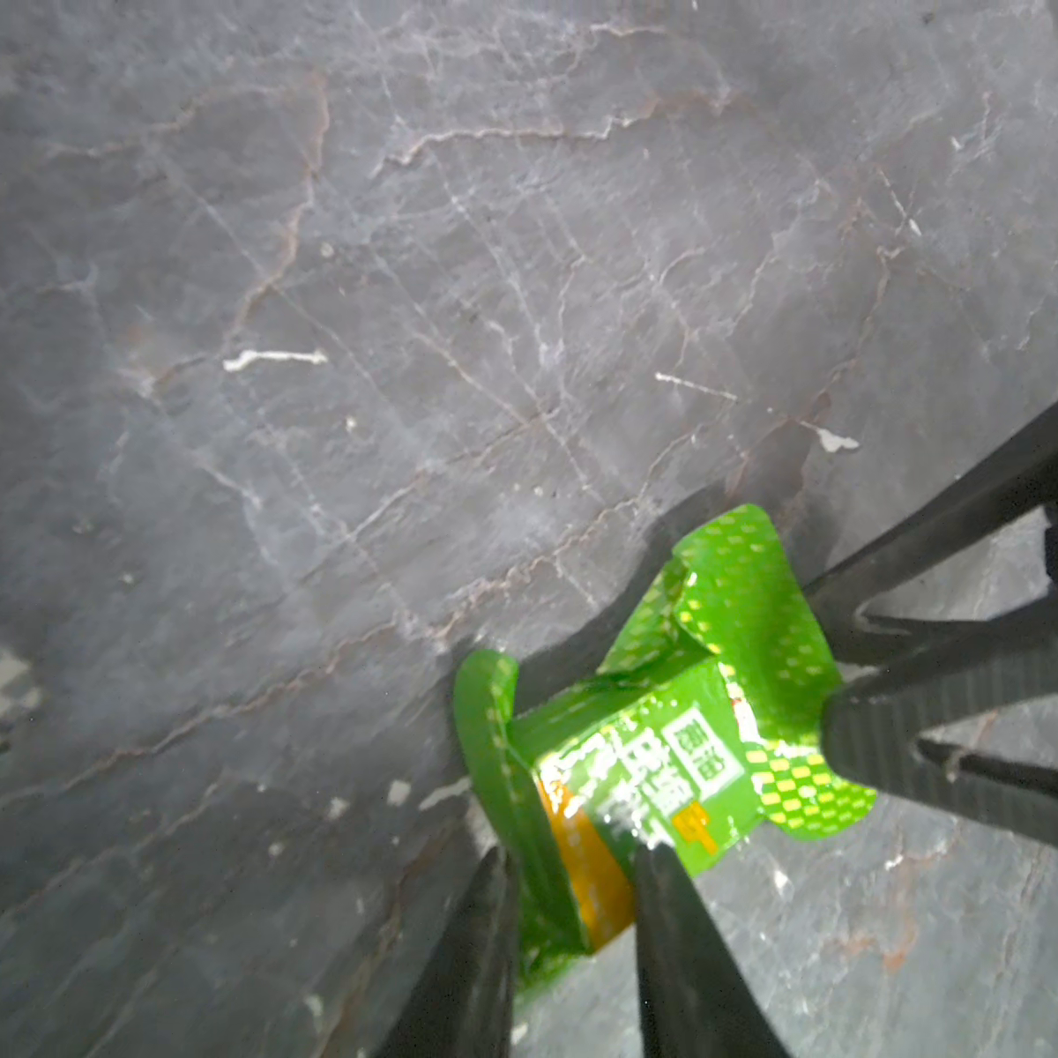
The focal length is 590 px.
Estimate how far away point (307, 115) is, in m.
0.106
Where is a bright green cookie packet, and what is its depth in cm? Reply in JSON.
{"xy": [671, 751], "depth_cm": 10.1}
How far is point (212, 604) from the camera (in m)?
0.090
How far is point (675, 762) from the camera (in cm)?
10.1
